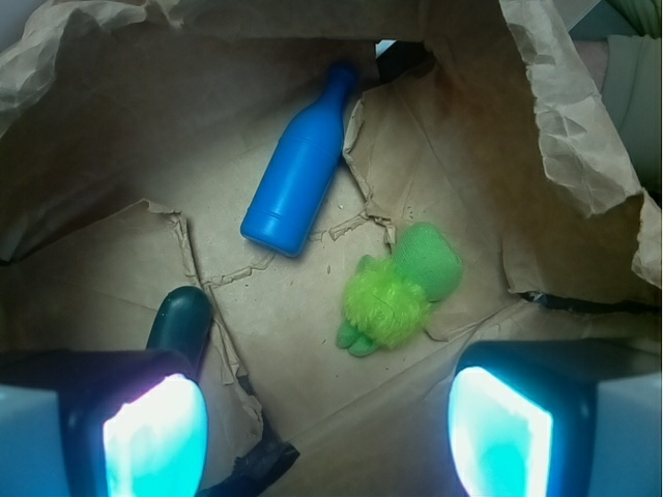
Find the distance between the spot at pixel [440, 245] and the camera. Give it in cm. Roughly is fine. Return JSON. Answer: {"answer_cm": 16}
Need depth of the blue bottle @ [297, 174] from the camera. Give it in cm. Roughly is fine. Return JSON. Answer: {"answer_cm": 17}
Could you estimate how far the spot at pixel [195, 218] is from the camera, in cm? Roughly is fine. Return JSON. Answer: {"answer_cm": 19}
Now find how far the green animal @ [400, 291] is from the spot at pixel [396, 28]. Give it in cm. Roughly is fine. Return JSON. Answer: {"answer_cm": 11}
